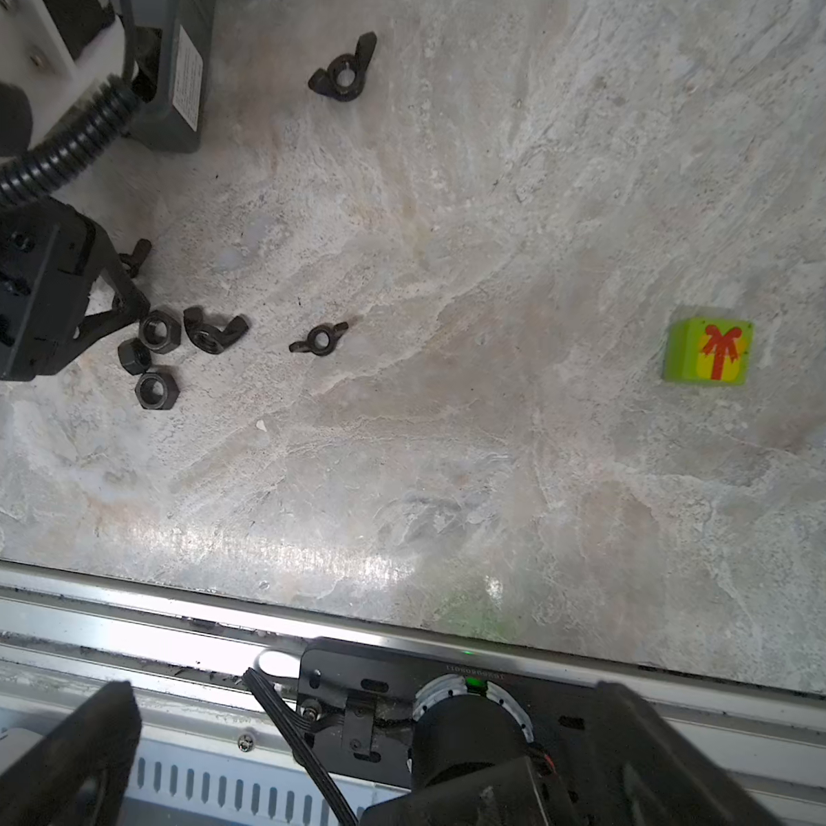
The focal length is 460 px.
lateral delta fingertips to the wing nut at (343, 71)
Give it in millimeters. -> 14 millimeters left, more or less.
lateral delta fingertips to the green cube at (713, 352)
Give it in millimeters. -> 170 millimeters right, more or less.
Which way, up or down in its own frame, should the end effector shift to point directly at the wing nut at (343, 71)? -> Move up.
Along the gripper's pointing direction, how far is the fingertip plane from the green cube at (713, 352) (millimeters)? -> About 159 millimeters, forward only.
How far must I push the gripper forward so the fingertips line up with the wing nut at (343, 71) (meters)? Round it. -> 0.25 meters ahead.
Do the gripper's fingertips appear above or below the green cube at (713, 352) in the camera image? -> The gripper's fingertips appear below the green cube at (713, 352) in the camera image.
